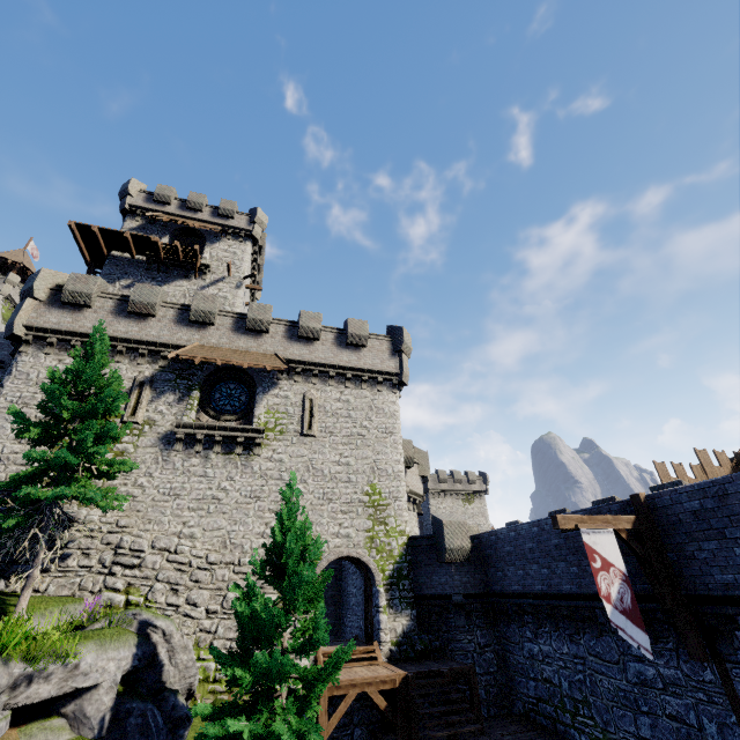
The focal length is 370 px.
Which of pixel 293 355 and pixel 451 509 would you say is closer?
pixel 293 355

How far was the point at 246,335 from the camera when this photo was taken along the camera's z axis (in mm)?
21328

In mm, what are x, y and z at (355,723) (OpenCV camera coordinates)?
(-549, 13425, 14062)

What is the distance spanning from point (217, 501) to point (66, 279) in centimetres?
1475

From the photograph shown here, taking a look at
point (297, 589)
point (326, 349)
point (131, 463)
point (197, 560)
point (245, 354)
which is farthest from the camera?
point (326, 349)

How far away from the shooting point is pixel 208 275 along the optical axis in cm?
2962

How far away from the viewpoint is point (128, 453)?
1697 centimetres

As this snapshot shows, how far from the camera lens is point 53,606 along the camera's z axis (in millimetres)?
12148

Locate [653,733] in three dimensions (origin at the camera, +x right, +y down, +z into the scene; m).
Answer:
(8.07, 10.33, 10.52)

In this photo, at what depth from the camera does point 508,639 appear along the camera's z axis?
16.5 metres

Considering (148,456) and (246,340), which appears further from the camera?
(246,340)

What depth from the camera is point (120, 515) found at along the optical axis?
15.7m

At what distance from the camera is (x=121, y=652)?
9.79 metres

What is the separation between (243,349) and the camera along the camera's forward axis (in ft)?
68.3

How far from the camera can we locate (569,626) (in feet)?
44.0

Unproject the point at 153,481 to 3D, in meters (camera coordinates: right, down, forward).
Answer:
(-9.79, 5.04, 16.70)

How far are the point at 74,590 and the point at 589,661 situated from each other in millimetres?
18481

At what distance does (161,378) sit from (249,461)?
634 centimetres

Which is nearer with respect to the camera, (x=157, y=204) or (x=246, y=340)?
(x=246, y=340)

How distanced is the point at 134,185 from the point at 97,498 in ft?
97.1

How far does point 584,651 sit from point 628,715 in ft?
5.96

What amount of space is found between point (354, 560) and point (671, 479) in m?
25.6

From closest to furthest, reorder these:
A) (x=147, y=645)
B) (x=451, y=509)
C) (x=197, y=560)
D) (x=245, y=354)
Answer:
(x=147, y=645), (x=197, y=560), (x=245, y=354), (x=451, y=509)
